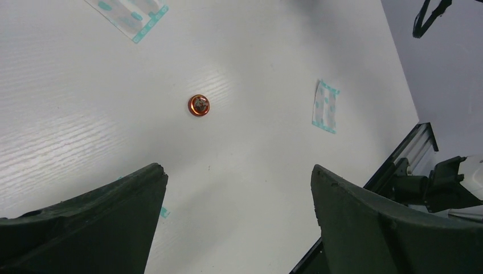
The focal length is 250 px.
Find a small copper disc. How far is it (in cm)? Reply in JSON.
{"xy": [198, 104], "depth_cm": 29.5}
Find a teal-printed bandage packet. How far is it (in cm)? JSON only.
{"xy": [326, 93], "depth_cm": 45.6}
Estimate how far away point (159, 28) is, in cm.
28.5
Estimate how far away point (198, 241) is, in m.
0.282
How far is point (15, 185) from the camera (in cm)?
19.8
